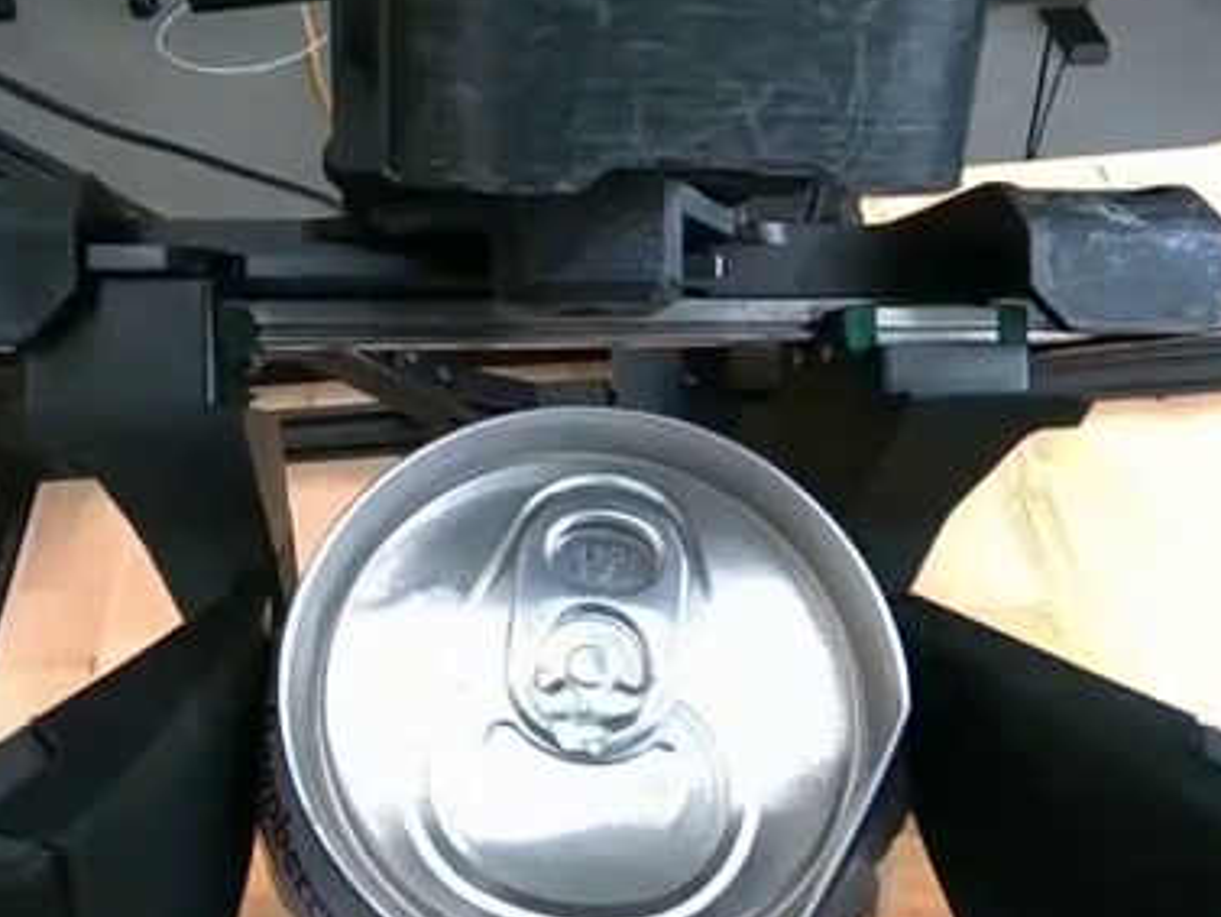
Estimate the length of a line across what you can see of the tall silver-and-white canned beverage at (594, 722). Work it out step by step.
Physical span ≈ 5.3 cm
Opposite edges: (273, 722), (901, 722)
Span in the image = 901 - 273 = 628 px
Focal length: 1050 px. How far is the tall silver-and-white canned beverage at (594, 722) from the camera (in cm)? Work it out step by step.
Distance from the camera = focal length × physical span / span in the image = 1050 × 5.3 / 628 = 8.9 cm
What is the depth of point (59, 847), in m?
0.060
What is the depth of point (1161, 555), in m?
0.462
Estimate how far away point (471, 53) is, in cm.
8.1
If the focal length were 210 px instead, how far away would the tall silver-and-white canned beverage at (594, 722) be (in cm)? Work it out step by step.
Distance from the camera = focal length × physical span / span in the image = 210 × 5.3 / 628 = 1.8 cm
